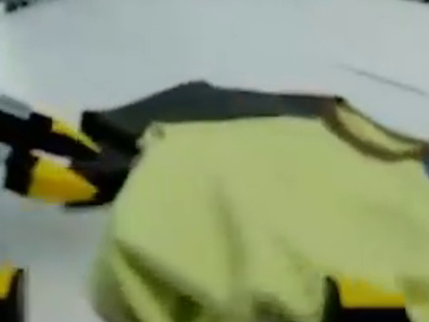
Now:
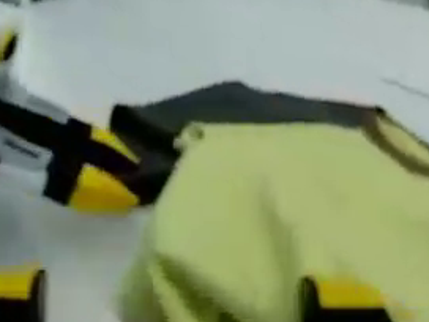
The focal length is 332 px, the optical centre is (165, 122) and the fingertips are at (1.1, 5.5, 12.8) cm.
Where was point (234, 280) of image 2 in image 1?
[194, 266]
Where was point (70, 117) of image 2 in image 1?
[32, 112]
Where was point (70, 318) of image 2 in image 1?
[49, 313]
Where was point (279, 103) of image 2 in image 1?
[241, 99]
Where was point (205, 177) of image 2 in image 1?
[166, 173]
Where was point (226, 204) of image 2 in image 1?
[180, 196]
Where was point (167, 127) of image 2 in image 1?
[130, 128]
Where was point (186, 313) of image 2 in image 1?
[148, 297]
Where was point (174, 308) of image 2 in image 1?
[136, 293]
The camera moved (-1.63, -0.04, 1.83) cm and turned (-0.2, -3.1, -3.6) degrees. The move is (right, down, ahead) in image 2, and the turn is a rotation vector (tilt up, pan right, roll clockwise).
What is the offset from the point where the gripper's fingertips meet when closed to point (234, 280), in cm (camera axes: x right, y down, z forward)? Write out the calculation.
Match in image 1: (194, 266)
Lens distortion: too large to triangulate
Estimated depth ≈ 14.0 cm
Right of the camera ≈ 3.2 cm
Down from the camera ≈ 7.3 cm
From the fingertips = (right, down, depth) - fingertips = (3.2, 7.3, 14.0) - (1.1, 5.5, 12.8) = (2.1, 1.8, 1.2) cm
Would the fingertips close on that exact spot? maybe
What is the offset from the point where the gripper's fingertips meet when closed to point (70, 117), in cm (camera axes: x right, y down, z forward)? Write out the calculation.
Match in image 1: (32, 112)
Lens distortion: too large to triangulate
Estimated depth ≈ 25.8 cm
Right of the camera ≈ -7.7 cm
Down from the camera ≈ -0.4 cm
From the fingertips = (right, down, depth) - fingertips = (-7.7, -0.4, 25.8) - (1.1, 5.5, 12.8) = (-8.8, -5.9, 13.0) cm
Would the fingertips close on that exact spot? no
